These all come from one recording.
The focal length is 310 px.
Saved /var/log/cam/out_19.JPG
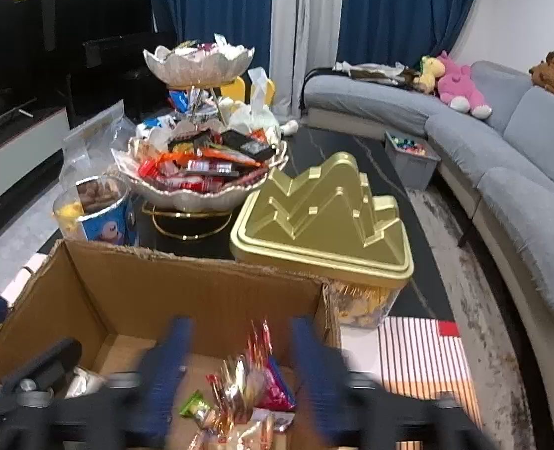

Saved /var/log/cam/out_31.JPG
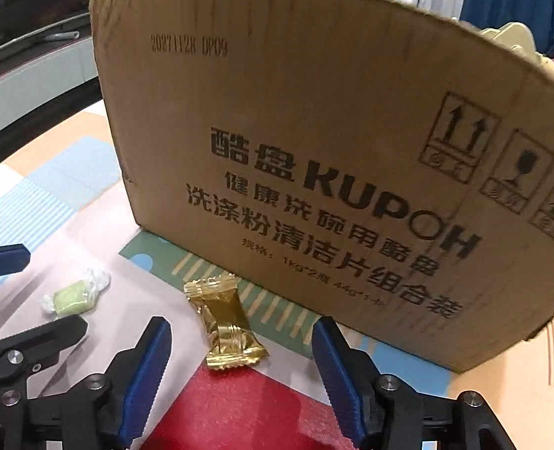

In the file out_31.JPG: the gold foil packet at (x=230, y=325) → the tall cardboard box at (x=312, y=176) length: 84 mm.
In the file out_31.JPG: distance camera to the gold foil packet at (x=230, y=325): 143 mm.
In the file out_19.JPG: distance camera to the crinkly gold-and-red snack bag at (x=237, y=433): 204 mm.
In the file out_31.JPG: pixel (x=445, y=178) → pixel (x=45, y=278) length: 217 mm.
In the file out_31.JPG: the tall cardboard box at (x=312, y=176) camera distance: 104 mm.
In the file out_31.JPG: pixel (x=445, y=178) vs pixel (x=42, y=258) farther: Pixel (x=42, y=258).
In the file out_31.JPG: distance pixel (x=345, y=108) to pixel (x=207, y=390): 132 mm.
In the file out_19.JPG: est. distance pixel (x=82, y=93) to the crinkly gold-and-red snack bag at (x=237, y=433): 1855 mm.
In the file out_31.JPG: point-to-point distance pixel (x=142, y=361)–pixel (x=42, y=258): 145 mm.
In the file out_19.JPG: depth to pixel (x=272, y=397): 249 mm.
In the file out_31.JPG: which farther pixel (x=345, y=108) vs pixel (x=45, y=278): Pixel (x=45, y=278).
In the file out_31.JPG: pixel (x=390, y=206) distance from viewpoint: 97 mm.
